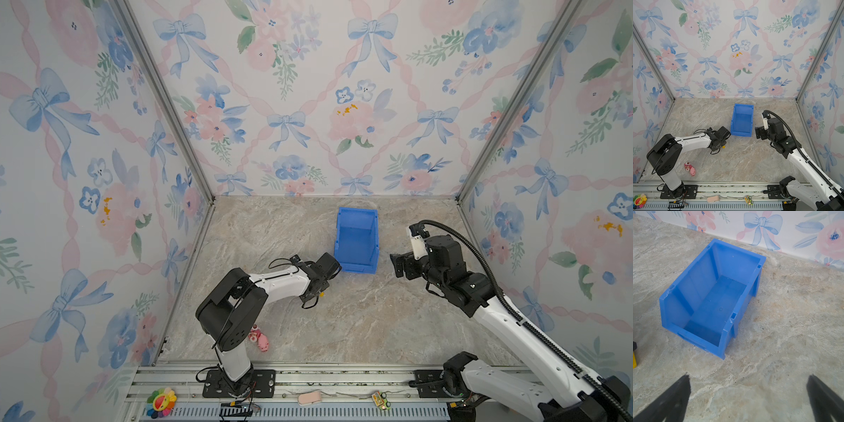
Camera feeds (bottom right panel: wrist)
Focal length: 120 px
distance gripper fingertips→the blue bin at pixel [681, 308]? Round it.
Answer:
About 0.27 m.
